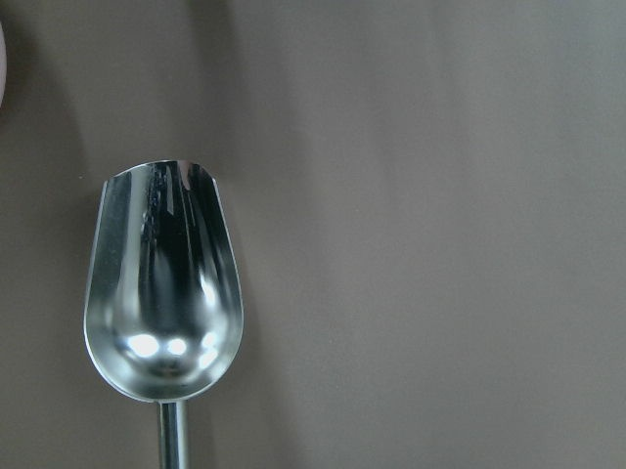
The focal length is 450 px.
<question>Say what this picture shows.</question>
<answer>It shows a shiny metal scoop resting on a plain grayish-brown surface.</answer>
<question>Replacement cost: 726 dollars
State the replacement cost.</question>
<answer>726 dollars</answer>
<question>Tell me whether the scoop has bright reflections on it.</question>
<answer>Yes, bright spots of light reflect off it.</answer>
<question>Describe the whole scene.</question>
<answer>A shiny metal scoop lies on a plain grayish-brown surface, with its handle running off the bottom of the picture. A sliver of a pale object shows at the upper left edge. The rest of the surface is empty, with soft shadows across it.</answer>
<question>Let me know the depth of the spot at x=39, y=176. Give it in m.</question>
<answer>~0.30 metres</answer>
